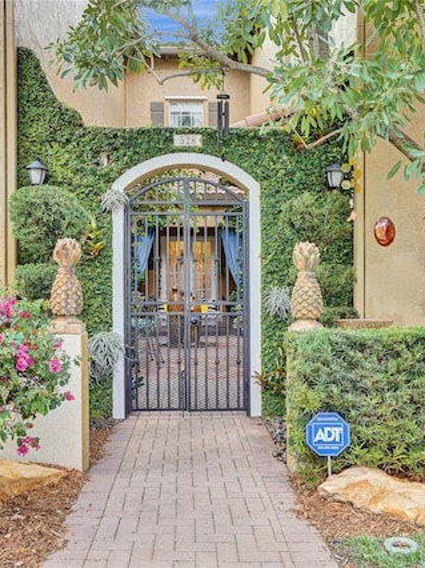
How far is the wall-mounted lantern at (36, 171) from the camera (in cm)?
700.0
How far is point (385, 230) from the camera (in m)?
6.875
